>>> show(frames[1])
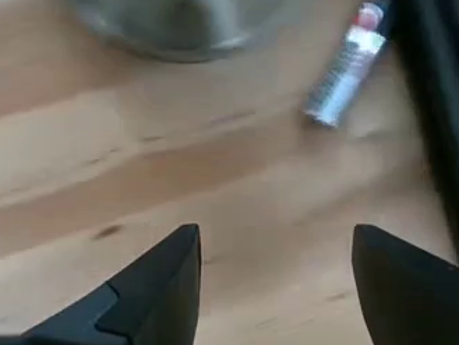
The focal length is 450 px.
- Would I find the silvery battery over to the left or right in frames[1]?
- Right.
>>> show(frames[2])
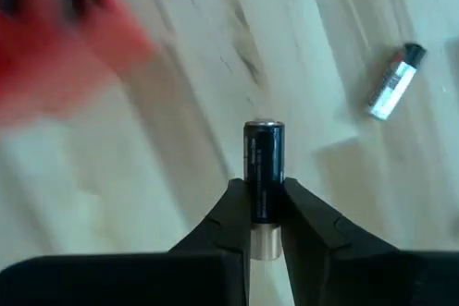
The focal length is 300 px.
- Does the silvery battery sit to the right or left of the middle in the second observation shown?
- Right.
